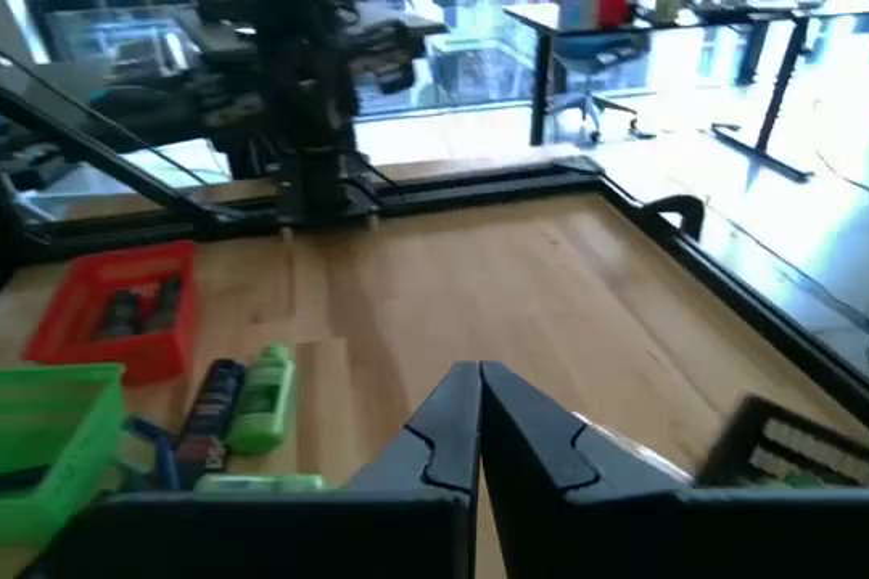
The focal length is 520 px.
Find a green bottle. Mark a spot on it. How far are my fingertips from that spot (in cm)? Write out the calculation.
Where the fingertips would meet: at (486, 377), depth ~ 10.9 cm
Green bottle: at (258, 423), depth ~ 36.7 cm
Ahead = object depth - fingertip depth = 36.7 - 10.9 = 25.8 cm
Right of the fingertips ~ -13.6 cm
Down from the fingertips ~ 7.7 cm
Straight-line distance = sqrt(ahead**2 + right**2 + down**2) = sqrt(25.8**2 + (-13.6)**2 + 7.7**2) = 30.2 cm
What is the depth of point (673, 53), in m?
3.54
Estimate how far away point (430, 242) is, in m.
0.62
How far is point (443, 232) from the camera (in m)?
0.63
